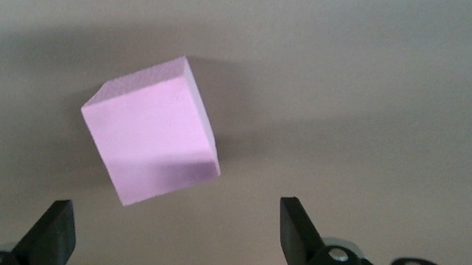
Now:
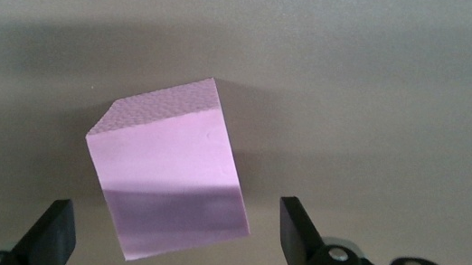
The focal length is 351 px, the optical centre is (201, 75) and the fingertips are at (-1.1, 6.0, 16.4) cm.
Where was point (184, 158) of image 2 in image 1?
[160, 119]
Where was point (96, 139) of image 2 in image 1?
[89, 110]
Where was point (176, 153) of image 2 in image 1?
[153, 115]
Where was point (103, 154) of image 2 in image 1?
[96, 121]
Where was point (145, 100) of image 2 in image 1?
[128, 79]
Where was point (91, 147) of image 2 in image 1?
[86, 117]
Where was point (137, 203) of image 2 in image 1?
[127, 158]
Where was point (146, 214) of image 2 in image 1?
[135, 167]
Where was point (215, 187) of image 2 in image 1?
[188, 142]
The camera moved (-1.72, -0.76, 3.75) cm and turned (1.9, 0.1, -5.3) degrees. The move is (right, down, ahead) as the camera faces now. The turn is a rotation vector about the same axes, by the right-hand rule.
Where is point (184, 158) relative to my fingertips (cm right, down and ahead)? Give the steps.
Match in image 1: (160, 119)
Lens distortion: small
Corrected for the turn = (160, 119) rotated by (-1.9, -0.1, 5.3) degrees = (155, 127)
Parallax in y = 127 - 158 = -31 px
Pixels from centre = 127 - 75 = 52 px
Depth = (focal length * move down - pixels from centre * move ahead) / parallax = (351 * (-0.76) - 52 * 3.75) / (-31) = (-266.76 - 195) / (-31) = -461.76 / (-31) = 14.9 cm
Right of the camera = (x - centre x) * depth / focal length = (184 - 201) * 14.9 / 351 = -0.7 cm
Down from the camera = (y - centre y) * depth / focal length = (158 - 75) * 14.9 / 351 = 3.5 cm
From the fingertips = (right, down, depth) - fingertips = (-0.7, 3.5, 14.9) - (-1.1, 6.0, 16.4) = (0.4, -2.5, -1.5) cm
Between the fingers? no
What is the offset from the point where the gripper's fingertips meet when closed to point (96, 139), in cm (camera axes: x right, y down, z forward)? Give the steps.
Match in image 1: (89, 110)
Lens distortion: small
Corrected for the turn = (89, 110) rotated by (-1.9, -0.1, 5.3) degrees = (85, 111)
Parallax in y = 111 - 139 = -28 px
Pixels from centre = 111 - 75 = 36 px
Depth = (focal length * move down - pixels from centre * move ahead) / parallax = (351 * (-0.76) - 36 * 3.75) / (-28) = (-266.76 - 135) / (-28) = -401.76 / (-28) = 14.3 cm
Right of the camera = (x - centre x) * depth / focal length = (96 - 201) * 14.3 / 351 = -4.3 cm
Down from the camera = (y - centre y) * depth / focal length = (139 - 75) * 14.3 / 351 = 2.6 cm
From the fingertips = (right, down, depth) - fingertips = (-4.3, 2.6, 14.3) - (-1.1, 6.0, 16.4) = (-3.2, -3.4, -2.1) cm
Between the fingers? no
